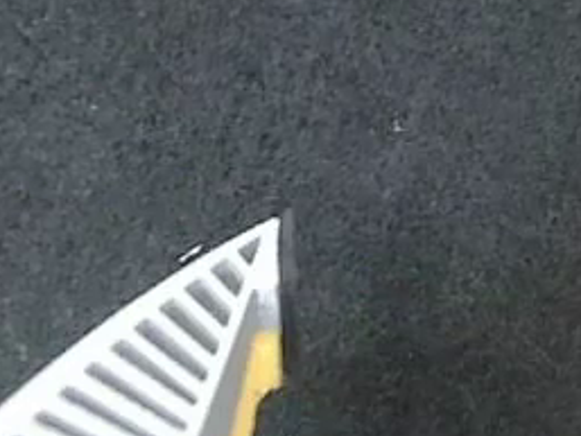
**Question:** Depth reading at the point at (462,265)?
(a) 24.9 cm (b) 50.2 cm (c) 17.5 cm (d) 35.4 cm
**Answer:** c

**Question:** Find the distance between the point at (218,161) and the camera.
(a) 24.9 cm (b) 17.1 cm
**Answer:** b

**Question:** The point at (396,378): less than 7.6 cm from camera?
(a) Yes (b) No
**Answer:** b

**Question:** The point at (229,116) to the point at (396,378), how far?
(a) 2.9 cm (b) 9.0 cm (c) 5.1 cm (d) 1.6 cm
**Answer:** c

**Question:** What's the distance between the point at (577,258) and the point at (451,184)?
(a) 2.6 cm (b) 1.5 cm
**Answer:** a

